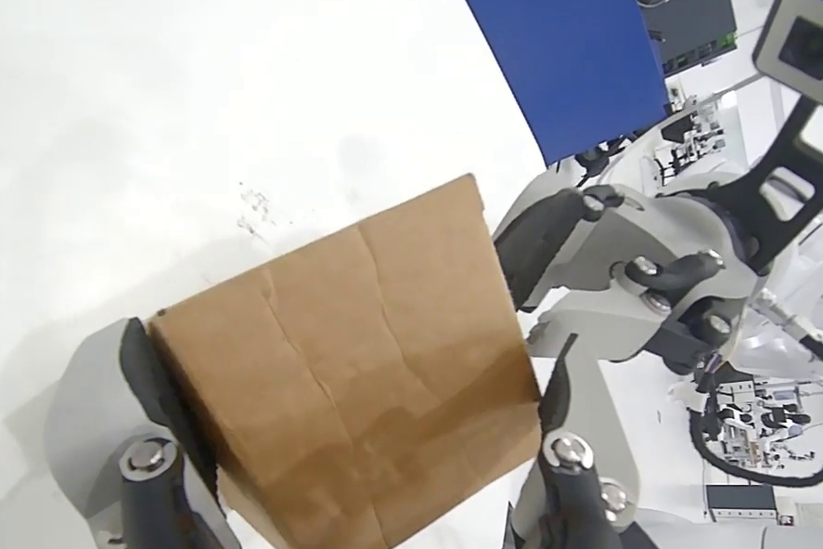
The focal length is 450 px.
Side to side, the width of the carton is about 8.3 cm.
